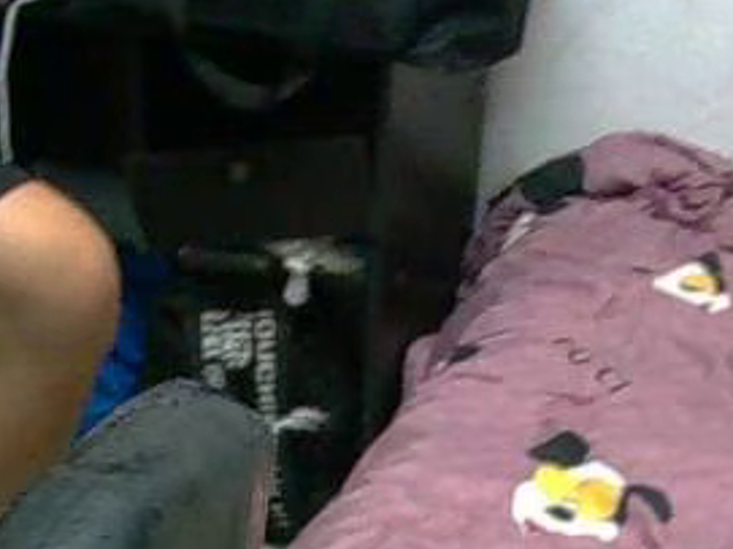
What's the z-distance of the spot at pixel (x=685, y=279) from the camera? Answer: 117.3 cm
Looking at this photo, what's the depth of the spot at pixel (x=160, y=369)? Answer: 135.3 cm
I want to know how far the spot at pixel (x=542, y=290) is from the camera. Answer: 115.2 cm
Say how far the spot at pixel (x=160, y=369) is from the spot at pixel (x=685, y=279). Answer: 62.3 cm
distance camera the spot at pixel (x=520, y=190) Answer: 146.2 cm
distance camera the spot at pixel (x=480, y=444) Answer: 87.1 cm
